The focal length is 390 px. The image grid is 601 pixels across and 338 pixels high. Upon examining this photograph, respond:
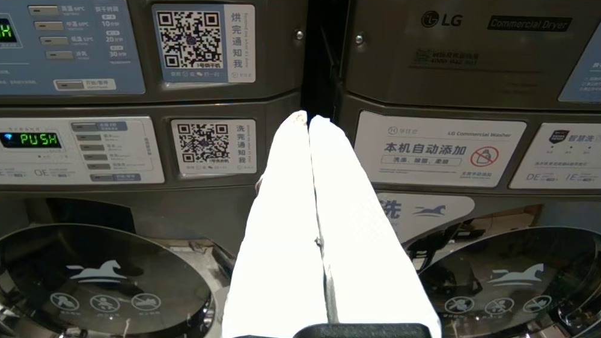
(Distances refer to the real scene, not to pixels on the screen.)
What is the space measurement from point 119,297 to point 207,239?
246mm

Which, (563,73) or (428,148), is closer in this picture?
(563,73)

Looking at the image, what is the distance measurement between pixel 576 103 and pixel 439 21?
0.196 metres

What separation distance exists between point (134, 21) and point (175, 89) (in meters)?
0.082

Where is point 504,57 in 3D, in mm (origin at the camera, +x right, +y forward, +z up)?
(207, 414, 114)

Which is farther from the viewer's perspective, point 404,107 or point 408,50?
point 404,107

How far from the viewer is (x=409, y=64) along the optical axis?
1.374 ft

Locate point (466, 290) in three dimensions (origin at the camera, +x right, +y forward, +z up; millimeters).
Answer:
(293, 733, -215)

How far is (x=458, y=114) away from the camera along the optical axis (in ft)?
1.517

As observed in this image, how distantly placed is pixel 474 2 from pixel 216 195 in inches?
14.76

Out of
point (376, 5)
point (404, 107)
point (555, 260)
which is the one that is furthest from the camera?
point (555, 260)

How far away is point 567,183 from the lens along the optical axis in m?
0.540

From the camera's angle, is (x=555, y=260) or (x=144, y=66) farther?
(x=555, y=260)

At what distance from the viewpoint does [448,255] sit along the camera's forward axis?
0.661 m

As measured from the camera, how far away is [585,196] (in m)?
0.560

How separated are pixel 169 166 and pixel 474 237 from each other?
464mm

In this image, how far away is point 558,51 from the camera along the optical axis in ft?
1.345

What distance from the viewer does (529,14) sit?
384 mm

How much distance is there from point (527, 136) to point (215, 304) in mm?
568

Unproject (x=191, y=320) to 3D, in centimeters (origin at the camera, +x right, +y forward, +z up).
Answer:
(-21.4, 76.7, -29.5)

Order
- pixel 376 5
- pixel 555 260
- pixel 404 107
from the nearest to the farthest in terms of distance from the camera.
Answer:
pixel 376 5, pixel 404 107, pixel 555 260

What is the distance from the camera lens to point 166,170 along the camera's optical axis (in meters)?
0.496

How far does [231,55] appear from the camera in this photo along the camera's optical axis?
1.324 ft
